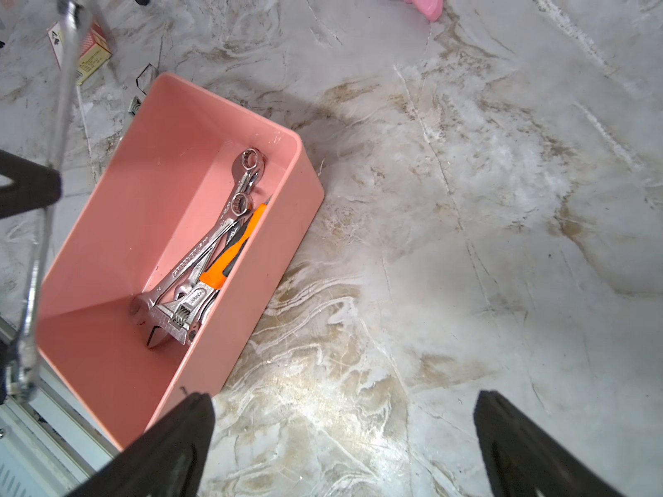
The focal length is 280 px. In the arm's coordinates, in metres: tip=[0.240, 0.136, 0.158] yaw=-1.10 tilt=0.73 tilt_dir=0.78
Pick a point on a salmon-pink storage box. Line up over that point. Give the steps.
Salmon-pink storage box: pixel (165, 187)
Going straight down, the gripper lands at: (393, 352)
Error right in the picture ≈ -0.213 m
Error up in the picture ≈ 0.142 m
Picture right, in the arm's axes = (cos(yaw), sin(yaw)) = (cos(-1.10), sin(-1.10)) = (0.454, -0.891)
Picture up, in the arm's axes = (-sin(yaw), cos(yaw)) = (0.891, 0.454)
Move = error right × picture right + error up × picture up = -0.213 × (0.454, -0.891) + 0.142 × (0.891, 0.454) = (0.030, 0.254) m
Goal = tip + move = (0.240, 0.136) + (0.030, 0.254) = (0.270, 0.390) m
Distance to move = √(0.030² + 0.254²) = 0.256 m
Lined up before the move (within 0.02 m)? 0.256 ≥ 0.02, so no
